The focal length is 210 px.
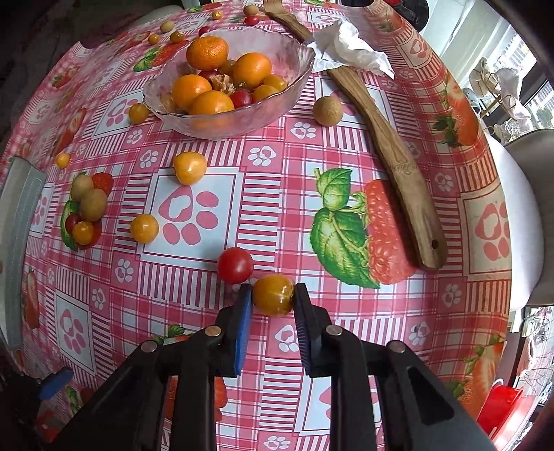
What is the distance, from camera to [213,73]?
14.6 cm

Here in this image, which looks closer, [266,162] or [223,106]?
[223,106]

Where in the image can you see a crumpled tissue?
[350,49]

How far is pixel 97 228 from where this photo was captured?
0.466 ft

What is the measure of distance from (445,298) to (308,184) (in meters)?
0.14

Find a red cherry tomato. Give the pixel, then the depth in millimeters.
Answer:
(235, 265), 119 millimeters

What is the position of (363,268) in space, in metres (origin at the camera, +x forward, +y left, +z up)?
(0.131, -0.060, -0.021)

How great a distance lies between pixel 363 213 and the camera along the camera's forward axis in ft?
0.45

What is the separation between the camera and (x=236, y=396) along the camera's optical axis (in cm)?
11.6

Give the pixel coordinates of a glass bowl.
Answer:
(291,90)

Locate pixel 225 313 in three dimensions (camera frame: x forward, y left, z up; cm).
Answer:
(9.5, 2.2, -3.6)

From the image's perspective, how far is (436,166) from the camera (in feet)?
0.46

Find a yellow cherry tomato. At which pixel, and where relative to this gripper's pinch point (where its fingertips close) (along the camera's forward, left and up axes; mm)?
(274, 295), offset (-20, 0, 6)

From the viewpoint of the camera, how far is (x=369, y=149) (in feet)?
0.49

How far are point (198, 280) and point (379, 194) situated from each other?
5.54 inches

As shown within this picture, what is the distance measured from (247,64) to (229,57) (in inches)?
1.57

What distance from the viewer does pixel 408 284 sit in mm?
128

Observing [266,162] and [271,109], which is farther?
[266,162]

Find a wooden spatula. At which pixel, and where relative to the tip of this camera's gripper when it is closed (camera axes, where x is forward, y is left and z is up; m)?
(391, 153), offset (0.009, -0.092, 0.102)

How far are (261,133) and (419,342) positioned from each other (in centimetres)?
20.3

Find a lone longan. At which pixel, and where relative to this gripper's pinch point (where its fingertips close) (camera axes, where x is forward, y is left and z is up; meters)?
[328,110], offset (0.005, -0.041, 0.130)

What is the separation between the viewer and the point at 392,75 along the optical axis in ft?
0.47
